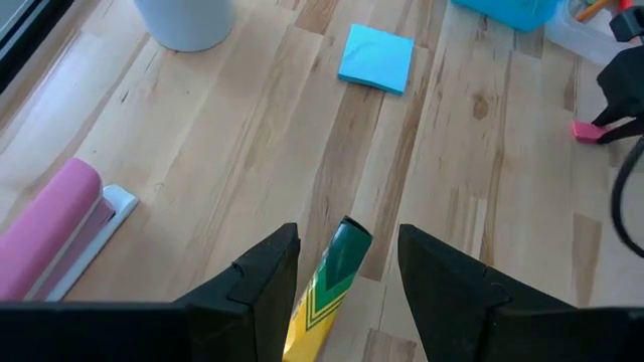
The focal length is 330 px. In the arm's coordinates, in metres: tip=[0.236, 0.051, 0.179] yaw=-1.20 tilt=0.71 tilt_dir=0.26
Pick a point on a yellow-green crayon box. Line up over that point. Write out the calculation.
Yellow-green crayon box: at (327, 287)
Going straight down, the gripper lands at: (321, 275)
Error right in the image ~ 0.003 m
Error up in the image ~ -0.008 m
Image right, in the arm's axes = (cos(yaw), sin(yaw)) = (cos(-1.20), sin(-1.20)) = (0.362, -0.932)
Image up, in the arm's axes = (-sin(yaw), cos(yaw)) = (0.932, 0.362)
Move = error right * image right + error up * image up = 0.003 * (0.362, -0.932) + (-0.008) * (0.932, 0.362) = (-0.006, -0.006) m
New position = tip + move = (0.236, 0.051) + (-0.006, -0.006) = (0.230, 0.045) m
Length of the move = sqrt((-0.006)**2 + (-0.006)**2) = 0.008 m
Already lined up (within 0.02 m)? 0.008 < 0.02, so yes
